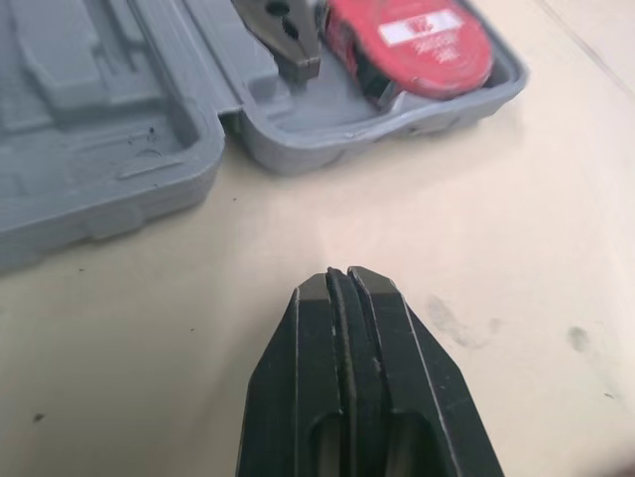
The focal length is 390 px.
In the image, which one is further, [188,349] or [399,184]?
[399,184]

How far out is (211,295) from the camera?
0.10 metres

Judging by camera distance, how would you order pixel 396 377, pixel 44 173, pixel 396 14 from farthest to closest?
1. pixel 396 14
2. pixel 44 173
3. pixel 396 377

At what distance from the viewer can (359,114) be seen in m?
0.13

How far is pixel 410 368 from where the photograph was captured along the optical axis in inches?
2.43

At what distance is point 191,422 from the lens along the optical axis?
8.7cm

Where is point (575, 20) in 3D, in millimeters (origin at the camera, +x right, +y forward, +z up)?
(142, 215, 121)

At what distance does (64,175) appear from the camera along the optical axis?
9.5cm

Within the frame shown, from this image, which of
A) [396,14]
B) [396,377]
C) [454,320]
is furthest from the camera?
[396,14]

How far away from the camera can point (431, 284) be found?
0.387ft

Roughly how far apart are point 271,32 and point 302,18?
0.01 metres

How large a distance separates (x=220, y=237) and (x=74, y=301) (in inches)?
1.50

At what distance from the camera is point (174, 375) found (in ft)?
0.30

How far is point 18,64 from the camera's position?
0.331 feet

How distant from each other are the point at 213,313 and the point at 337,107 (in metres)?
0.08

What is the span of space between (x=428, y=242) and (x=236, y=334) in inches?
2.58

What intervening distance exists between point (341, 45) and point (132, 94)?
0.07 metres

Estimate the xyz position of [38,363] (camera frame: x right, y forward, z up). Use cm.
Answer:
(-6.3, 8.6, -2.8)

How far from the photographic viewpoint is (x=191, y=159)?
0.10 meters

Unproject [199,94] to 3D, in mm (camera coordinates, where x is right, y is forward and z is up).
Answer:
(-33, 105, 39)

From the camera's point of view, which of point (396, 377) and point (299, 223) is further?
point (299, 223)

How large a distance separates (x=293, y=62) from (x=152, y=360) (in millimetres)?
94

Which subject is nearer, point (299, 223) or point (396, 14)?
point (299, 223)
